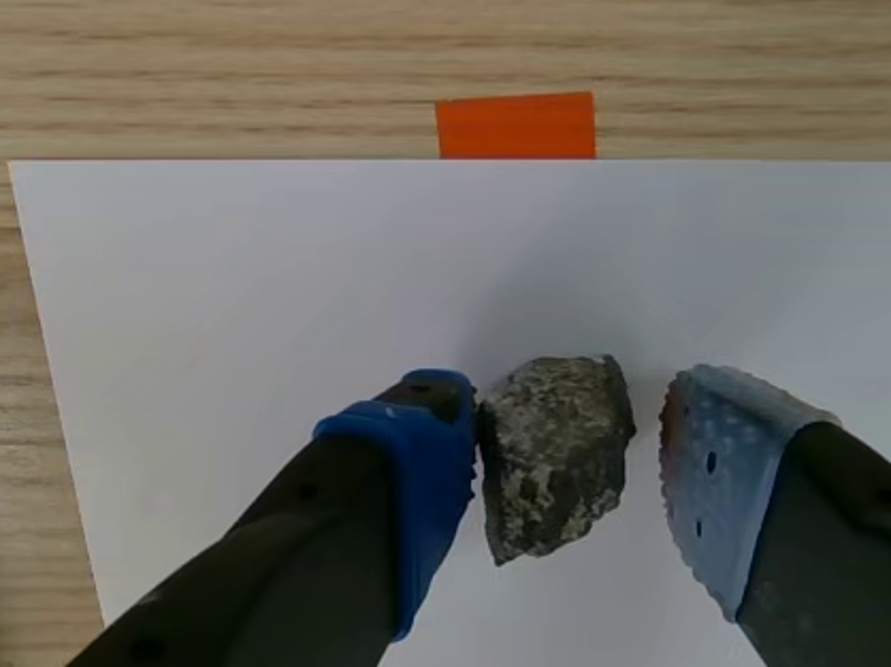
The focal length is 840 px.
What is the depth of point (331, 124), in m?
0.109
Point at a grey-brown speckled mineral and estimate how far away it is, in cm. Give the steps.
Pixel: (557, 423)
Endpoints: (549, 358), (566, 542)
Apparent size = sqrt((566 - 549)**2 + (542 - 358)**2) = 185 px
Physical size ~ 2.8 cm
Distance from the camera = focal length * physical size / apparent size = 840 * 2.8 / 185 = 12.7 cm
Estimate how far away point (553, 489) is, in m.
0.121
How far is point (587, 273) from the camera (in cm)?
11.8
